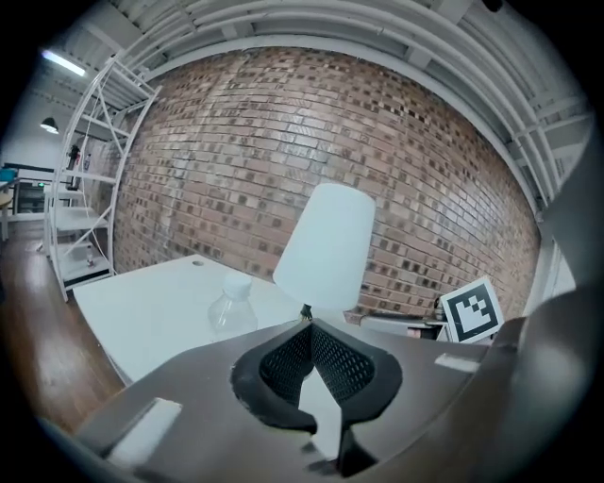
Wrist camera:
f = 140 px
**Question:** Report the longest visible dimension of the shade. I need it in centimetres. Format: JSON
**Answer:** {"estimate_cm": 17.1}

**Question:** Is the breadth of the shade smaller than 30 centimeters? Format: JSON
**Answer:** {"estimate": true}

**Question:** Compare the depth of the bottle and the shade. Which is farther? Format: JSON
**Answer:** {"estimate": "shade"}

